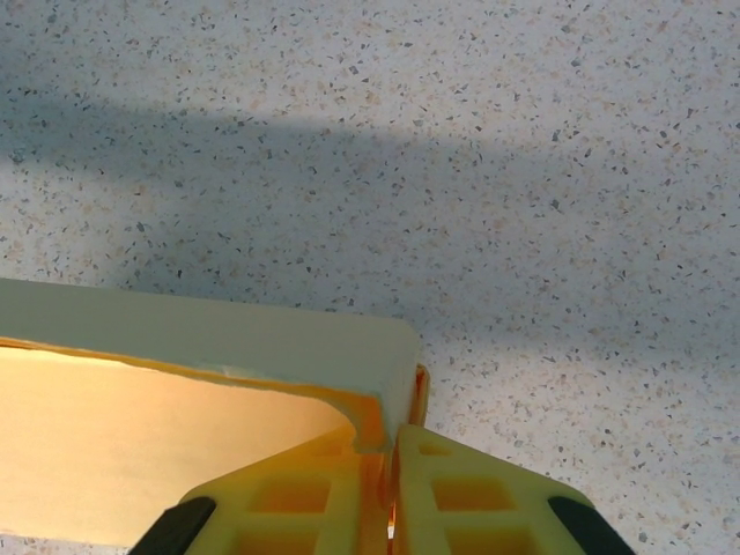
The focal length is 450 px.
Measured from the camera, the spot at pixel (245, 205) is 20.9 cm away.
Measured from the camera, the spot at pixel (682, 260) is 19.6 cm away.
Measured from the camera, the spot at pixel (704, 479) is 18.6 cm away.
Measured from the camera, the spot at pixel (491, 337) is 19.7 cm away.
